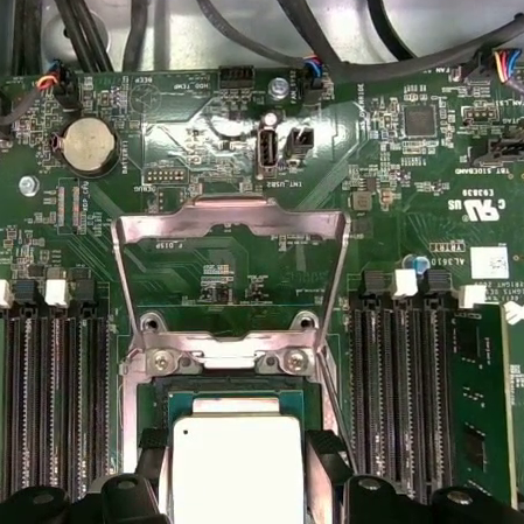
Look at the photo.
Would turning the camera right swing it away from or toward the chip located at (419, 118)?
Toward.
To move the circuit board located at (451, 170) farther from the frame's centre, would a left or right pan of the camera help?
Left.
